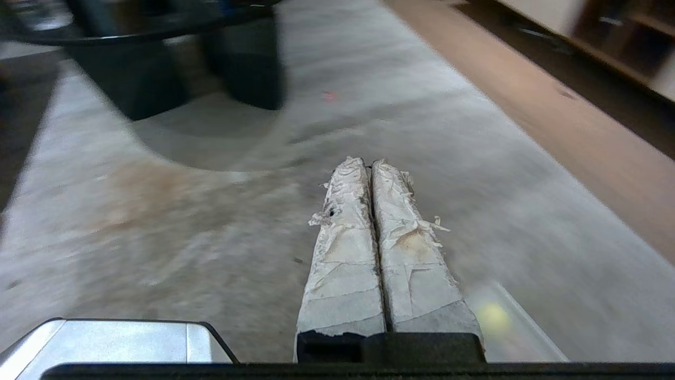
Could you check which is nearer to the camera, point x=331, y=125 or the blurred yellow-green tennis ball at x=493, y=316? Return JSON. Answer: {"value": "blurred yellow-green tennis ball at x=493, y=316"}
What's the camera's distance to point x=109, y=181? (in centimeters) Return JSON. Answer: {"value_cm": 99.9}
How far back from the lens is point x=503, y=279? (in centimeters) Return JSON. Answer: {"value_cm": 74.4}
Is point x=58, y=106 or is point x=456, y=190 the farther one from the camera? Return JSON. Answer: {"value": "point x=58, y=106"}
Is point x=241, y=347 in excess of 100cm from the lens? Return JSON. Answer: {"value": false}
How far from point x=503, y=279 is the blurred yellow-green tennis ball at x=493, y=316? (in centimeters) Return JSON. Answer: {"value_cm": 9.2}
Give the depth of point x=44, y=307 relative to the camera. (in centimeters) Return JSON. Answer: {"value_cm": 76.1}
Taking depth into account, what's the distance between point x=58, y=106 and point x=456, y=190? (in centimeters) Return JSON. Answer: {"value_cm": 145.5}
